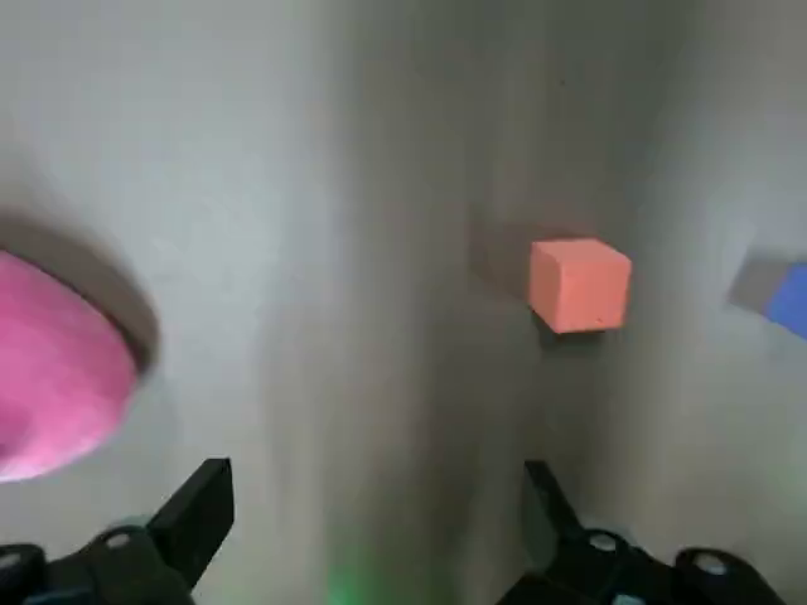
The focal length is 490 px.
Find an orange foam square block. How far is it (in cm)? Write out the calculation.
Location: (578, 276)
Edge pixels: (530, 286), (628, 286)
Apparent size = 628 - 530 = 98 px
Real size ~ 8.4 cm
Depth = focal length * real size / apparent size = 490 * 8.4 / 98 = 42.0 cm
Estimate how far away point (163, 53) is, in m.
0.344
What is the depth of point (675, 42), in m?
0.385
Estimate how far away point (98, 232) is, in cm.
38.8
